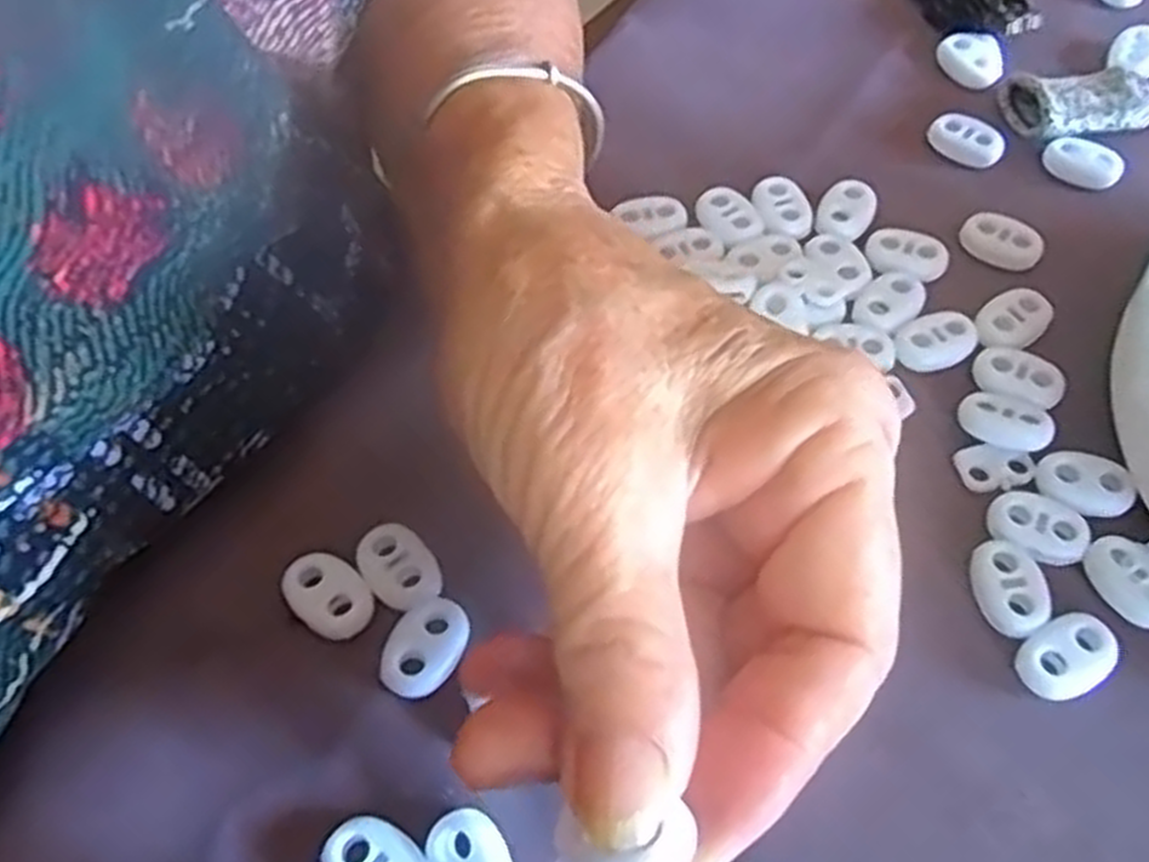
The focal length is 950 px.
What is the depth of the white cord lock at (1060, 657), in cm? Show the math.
Edges: (1026, 687), (1109, 628)
Real size ≈ 2.2 cm
Size in pixels = √((1109 − 1026)² + (687 − 628)²) = 102 px
Depth = focal length × real size / size in pixels = 950 × 2.2 / 102 = 20.5 cm
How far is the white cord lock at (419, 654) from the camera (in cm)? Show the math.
Edges: (451, 599), (399, 697)
Real size ≈ 2.4 cm
Size in pixels = √((451 − 399)² + (697 − 599)²) = 111 px
Depth = focal length × real size / size in pixels = 950 × 2.4 / 111 = 20.5 cm
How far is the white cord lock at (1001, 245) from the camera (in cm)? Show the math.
Edges: (961, 226), (1041, 257)
Real size ≈ 2.4 cm
Size in pixels = √((1041 − 961)² + (257 − 226)²) = 86 px
Depth = focal length × real size / size in pixels = 950 × 2.4 / 86 = 26.5 cm
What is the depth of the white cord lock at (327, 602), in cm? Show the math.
Edges: (291, 563), (364, 629)
Real size ≈ 2.2 cm
Size in pixels = √((364 − 291)² + (629 − 563)²) = 98 px
Depth = focal length × real size / size in pixels = 950 × 2.2 / 98 = 21.3 cm
